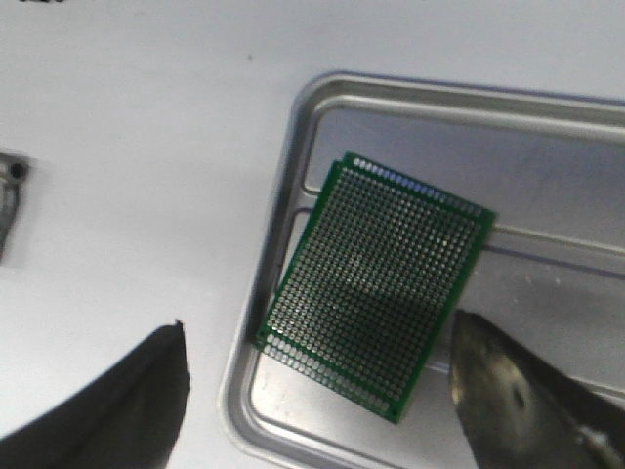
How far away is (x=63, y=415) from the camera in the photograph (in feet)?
0.252

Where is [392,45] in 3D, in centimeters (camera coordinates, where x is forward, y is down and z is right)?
(20.1, -7.4, 3.4)

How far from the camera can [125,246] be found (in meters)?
0.216

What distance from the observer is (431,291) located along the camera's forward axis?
175 mm

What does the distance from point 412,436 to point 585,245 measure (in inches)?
3.50

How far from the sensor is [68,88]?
0.242m

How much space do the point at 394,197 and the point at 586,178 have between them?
6.7 centimetres

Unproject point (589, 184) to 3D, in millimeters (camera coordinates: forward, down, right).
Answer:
(170, -14, 98)

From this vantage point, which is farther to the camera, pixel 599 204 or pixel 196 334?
pixel 196 334

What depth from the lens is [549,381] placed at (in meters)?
0.082

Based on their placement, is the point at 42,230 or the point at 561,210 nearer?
the point at 561,210

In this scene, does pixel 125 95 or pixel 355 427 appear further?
pixel 125 95

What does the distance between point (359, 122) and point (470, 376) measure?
119mm

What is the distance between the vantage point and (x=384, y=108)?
0.638 ft

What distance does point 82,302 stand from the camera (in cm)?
21.6

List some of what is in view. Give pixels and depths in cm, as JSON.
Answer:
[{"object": "green circuit board", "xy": [376, 278], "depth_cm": 18.2}]

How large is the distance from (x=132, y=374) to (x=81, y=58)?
0.207 meters

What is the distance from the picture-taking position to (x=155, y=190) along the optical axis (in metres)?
0.218
